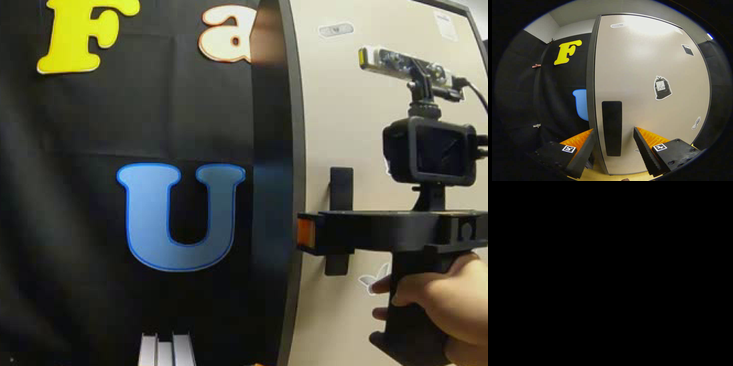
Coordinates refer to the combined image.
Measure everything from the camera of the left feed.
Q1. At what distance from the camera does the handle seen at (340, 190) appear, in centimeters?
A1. about 43.0 cm

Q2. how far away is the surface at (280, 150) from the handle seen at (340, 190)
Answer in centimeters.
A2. about 12.6 cm

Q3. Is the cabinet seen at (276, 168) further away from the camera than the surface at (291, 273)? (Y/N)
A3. Y

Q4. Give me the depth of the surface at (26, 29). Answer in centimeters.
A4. about 77.9 cm

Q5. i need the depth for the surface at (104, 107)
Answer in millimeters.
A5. about 830 mm

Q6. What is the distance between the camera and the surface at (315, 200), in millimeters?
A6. about 451 mm

